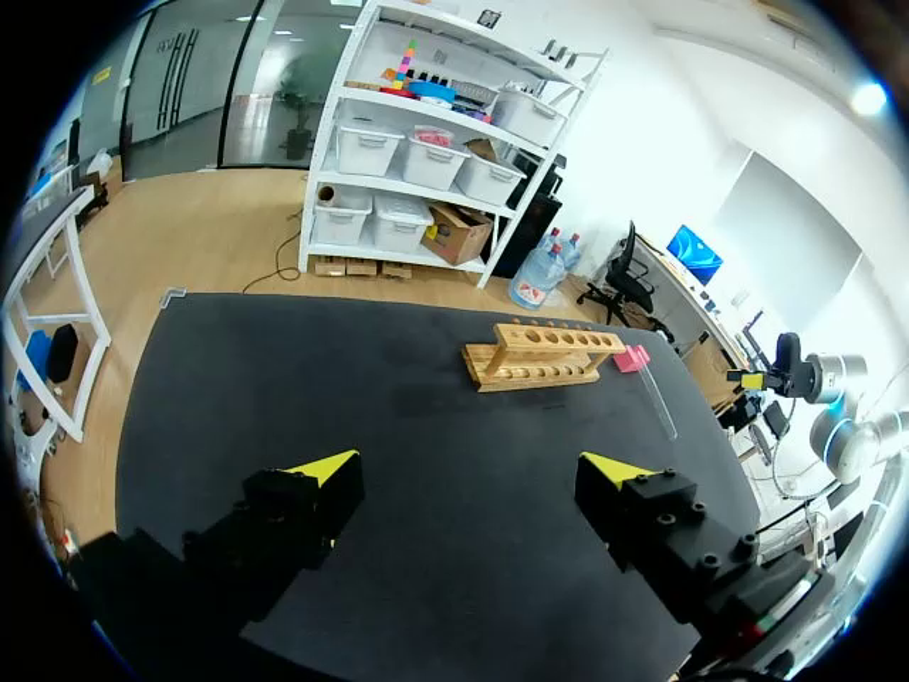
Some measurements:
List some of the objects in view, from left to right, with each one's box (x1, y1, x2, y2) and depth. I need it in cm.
1. white storage shelf: [310, 223, 486, 274]; 148.1 cm
2. white plastic bin: [312, 188, 372, 244]; 132.6 cm
3. cardboard box: [315, 256, 347, 276]; 147.7 cm
4. white storage shelf: [315, 151, 514, 219]; 123.4 cm
5. white plastic bin: [338, 121, 405, 176]; 105.8 cm
6. white storage shelf: [339, 87, 545, 156]; 114.3 cm
7. cardboard box: [347, 257, 378, 276]; 155.5 cm
8. white plastic bin: [374, 195, 433, 253]; 142.3 cm
9. cardboard box: [382, 261, 412, 280]; 166.0 cm
10. white plastic bin: [403, 136, 470, 190]; 123.3 cm
11. cardboard box: [422, 203, 493, 266]; 159.1 cm
12. white plastic bin: [456, 153, 526, 206]; 135.9 cm
13. wooden test tube rack: [462, 323, 625, 392]; 42.0 cm
14. white plastic bin: [493, 91, 567, 146]; 109.0 cm
15. large water bottle: [510, 243, 565, 310]; 183.6 cm
16. large water bottle: [562, 233, 581, 271]; 227.5 cm
17. black office chair: [577, 222, 655, 327]; 208.8 cm
18. computer monitor: [668, 224, 723, 286]; 223.9 cm

